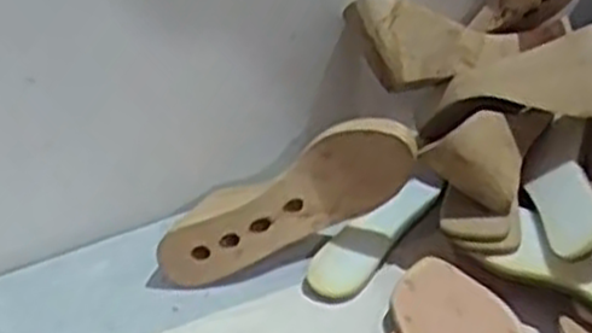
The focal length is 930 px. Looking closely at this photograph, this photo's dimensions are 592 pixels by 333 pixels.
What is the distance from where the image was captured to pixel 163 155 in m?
0.857

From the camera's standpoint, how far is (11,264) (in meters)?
0.813

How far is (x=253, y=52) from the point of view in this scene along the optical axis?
0.832 metres

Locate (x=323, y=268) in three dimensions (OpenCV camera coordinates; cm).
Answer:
(2.3, 8.8, 80.0)

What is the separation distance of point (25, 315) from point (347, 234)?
11.01 inches

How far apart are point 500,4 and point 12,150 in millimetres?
441

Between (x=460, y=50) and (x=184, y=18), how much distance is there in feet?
0.783

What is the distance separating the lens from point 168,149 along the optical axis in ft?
2.806

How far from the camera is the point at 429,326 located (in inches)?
27.87

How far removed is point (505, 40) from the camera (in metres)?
0.804

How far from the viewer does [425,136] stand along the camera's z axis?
89.5 cm

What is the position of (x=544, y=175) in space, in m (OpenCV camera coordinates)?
(0.215, 0.008, 0.801)

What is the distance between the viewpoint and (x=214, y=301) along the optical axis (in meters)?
0.790

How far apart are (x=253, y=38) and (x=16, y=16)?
213mm

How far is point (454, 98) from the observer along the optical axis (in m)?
0.829

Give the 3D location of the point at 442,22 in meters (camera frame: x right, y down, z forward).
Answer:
(0.125, -0.123, 0.786)

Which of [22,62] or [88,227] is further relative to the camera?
[88,227]

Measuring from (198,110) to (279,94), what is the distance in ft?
0.263

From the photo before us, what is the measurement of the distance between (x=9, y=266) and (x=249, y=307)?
0.214 meters

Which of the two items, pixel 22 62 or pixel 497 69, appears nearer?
pixel 22 62
